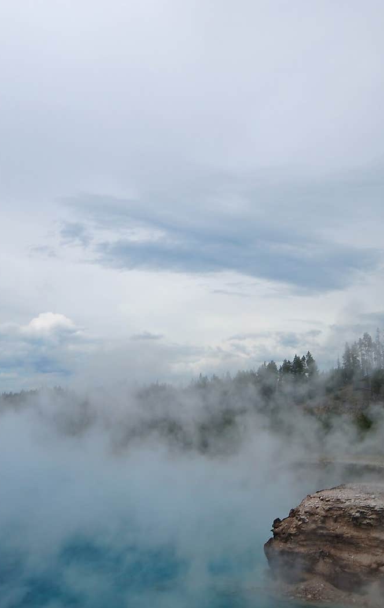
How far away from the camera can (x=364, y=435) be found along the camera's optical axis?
7169 centimetres

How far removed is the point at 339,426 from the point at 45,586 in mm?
56360

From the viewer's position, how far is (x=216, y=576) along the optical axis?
3219 centimetres

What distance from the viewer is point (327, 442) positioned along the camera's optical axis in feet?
243

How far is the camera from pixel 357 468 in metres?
57.7

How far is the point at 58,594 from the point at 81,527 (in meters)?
16.4

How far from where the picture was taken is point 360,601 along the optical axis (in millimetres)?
25381

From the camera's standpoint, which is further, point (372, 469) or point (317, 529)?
point (372, 469)

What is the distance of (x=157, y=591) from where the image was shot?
30811 millimetres

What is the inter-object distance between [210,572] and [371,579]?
38.9 ft

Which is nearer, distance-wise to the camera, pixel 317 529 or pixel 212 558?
pixel 317 529

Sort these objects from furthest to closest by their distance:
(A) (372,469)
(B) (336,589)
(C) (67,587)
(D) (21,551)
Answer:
(A) (372,469) > (D) (21,551) > (C) (67,587) > (B) (336,589)

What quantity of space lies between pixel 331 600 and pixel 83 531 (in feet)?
91.5

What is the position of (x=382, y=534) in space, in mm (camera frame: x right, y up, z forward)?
(10389, -12690, 25890)

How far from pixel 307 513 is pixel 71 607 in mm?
15794

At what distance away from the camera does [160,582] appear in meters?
32.3

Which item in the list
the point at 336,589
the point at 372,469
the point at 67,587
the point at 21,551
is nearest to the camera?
the point at 336,589

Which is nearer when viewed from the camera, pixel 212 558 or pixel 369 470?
pixel 212 558

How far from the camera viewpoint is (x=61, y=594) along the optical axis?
31.4 metres

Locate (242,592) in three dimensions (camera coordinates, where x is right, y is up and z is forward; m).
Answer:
(3.07, -17.90, 29.19)

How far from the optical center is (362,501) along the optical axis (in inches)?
1085

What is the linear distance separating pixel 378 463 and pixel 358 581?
33998 mm

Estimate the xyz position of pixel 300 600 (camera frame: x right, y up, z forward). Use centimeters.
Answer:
(605, -1671, 2654)
